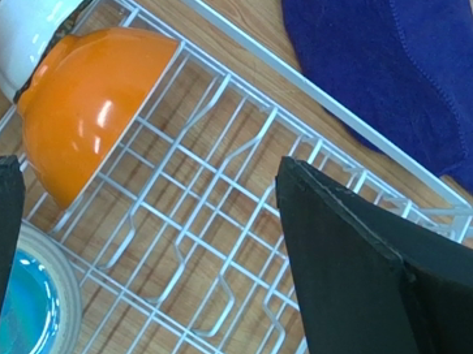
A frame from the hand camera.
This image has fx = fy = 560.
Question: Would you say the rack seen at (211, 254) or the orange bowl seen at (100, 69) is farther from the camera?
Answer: rack

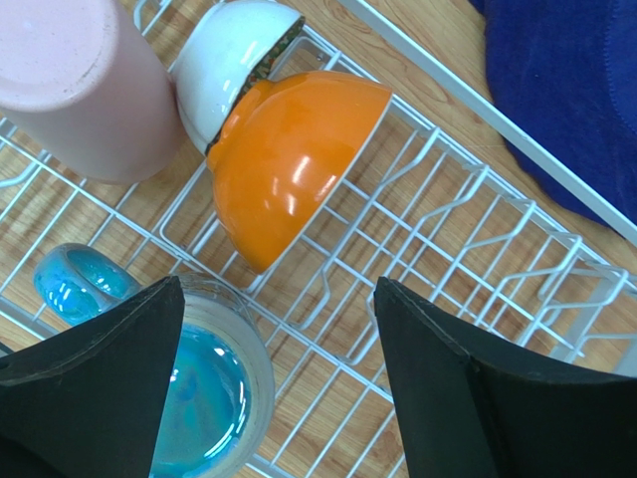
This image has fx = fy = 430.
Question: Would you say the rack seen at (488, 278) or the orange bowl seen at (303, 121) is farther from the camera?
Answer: rack

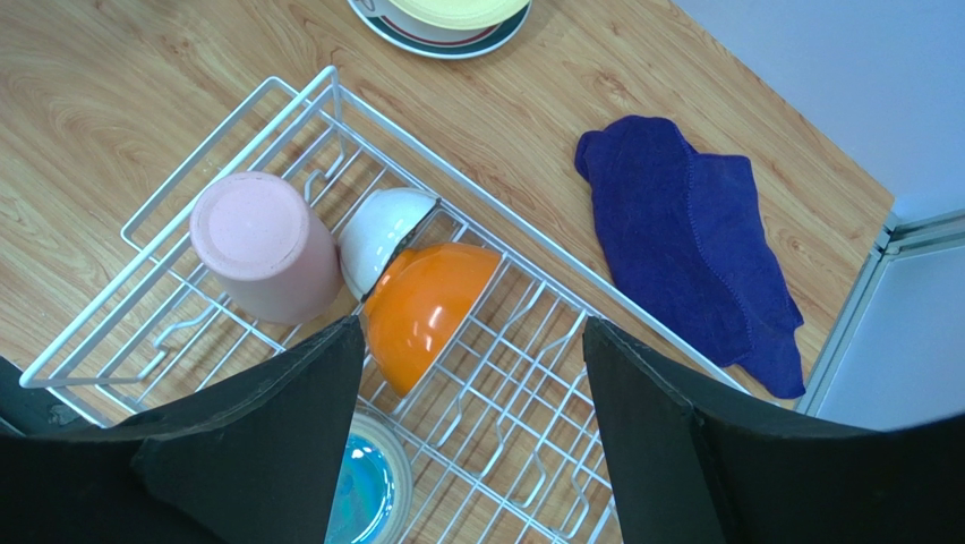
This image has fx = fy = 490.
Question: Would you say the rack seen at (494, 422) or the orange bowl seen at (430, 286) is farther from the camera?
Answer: rack

